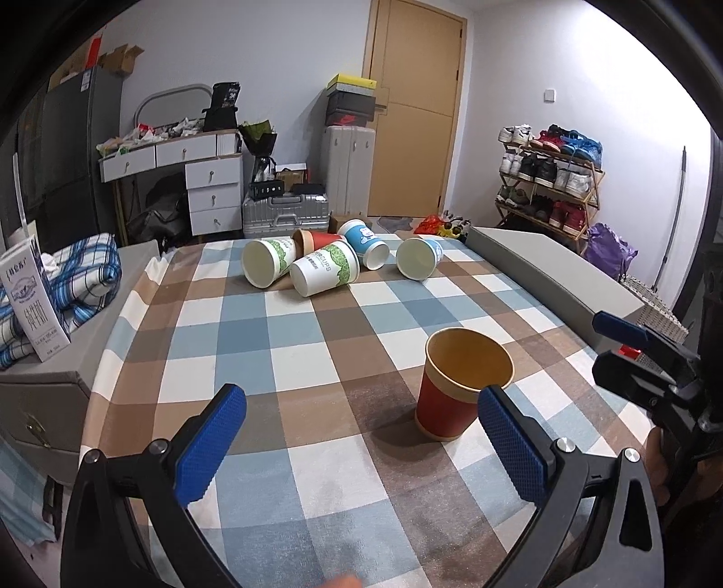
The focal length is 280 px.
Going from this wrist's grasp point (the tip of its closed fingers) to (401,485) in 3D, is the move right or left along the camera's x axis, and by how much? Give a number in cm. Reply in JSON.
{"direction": "right", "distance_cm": 3.0}

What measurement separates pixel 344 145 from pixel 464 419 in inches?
63.31

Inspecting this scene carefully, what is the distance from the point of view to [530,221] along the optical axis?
1.387 meters

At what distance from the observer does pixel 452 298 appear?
42.1cm

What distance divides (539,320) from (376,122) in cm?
199.4

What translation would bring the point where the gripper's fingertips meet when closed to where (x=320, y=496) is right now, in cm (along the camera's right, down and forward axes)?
(-2.9, 9.8, 3.5)

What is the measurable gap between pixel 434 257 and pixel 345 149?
1.326 m

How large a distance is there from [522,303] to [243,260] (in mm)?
466

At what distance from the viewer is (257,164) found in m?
1.509

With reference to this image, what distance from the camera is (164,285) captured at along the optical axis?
14.56 inches

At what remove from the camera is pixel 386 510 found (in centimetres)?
16.0

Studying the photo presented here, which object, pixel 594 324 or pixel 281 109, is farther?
pixel 281 109

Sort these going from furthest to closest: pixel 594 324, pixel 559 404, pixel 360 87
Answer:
1. pixel 360 87
2. pixel 559 404
3. pixel 594 324

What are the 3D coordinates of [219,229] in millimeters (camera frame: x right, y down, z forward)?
(-848, -479, 1462)

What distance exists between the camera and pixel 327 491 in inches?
6.65

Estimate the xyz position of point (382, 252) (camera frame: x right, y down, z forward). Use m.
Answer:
(0.034, -0.096, 0.458)

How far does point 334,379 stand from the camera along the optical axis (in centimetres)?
26.3

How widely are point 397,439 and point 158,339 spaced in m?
0.291

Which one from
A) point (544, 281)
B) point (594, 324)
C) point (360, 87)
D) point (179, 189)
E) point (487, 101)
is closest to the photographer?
point (594, 324)

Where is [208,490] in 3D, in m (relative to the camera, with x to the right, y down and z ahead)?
(-0.113, 0.133, 0.150)

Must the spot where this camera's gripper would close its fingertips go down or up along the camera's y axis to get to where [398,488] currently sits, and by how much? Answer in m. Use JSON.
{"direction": "down", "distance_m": 0.098}

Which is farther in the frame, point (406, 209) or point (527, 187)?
point (406, 209)

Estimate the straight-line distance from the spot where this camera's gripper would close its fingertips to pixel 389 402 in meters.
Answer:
0.129

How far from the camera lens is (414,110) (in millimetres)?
1766

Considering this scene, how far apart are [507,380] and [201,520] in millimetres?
244

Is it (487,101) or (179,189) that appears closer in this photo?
(179,189)

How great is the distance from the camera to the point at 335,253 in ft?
1.214
